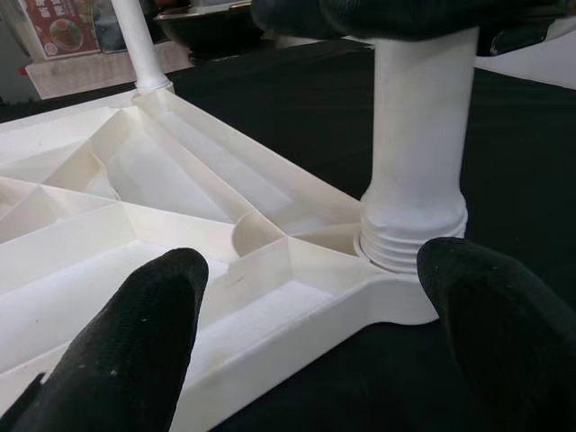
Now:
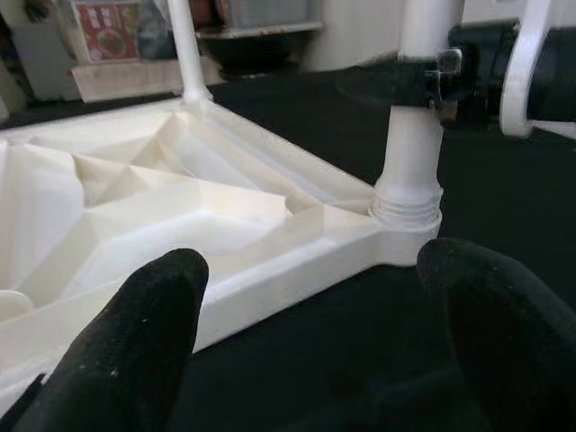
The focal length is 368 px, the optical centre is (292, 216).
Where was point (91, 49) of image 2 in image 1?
[44, 44]
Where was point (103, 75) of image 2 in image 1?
[61, 71]
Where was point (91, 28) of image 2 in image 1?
[41, 19]
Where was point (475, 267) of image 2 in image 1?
on the gripper
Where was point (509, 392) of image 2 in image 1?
on the gripper
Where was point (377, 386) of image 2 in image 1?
out of view
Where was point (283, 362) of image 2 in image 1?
out of view
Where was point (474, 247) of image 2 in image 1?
on the gripper
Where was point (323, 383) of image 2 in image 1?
out of view
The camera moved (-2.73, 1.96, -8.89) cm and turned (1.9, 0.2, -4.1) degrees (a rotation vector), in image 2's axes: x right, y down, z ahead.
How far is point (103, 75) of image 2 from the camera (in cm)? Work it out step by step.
Same point in image 1: (61, 71)
Lens distortion: small
Corrected for the turn = (61, 71) rotated by (-1.9, -0.2, 4.1) degrees = (73, 69)
Parallax in x = 73 - 103 = -30 px
Pixels from centre = 73 - 292 = -219 px
Depth = (focal length * move right - pixels from centre * move ahead) / parallax = (368 * (-2.73) - (-219) * (-8.89)) / (-30) = (-1004.64 - 1946.91) / (-30) = -2951.55 / (-30) = 98.4 cm
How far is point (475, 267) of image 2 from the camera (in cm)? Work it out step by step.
Same point in image 1: it moves with the camera, so can't triangulate
Estimated depth ~ 8.0 cm
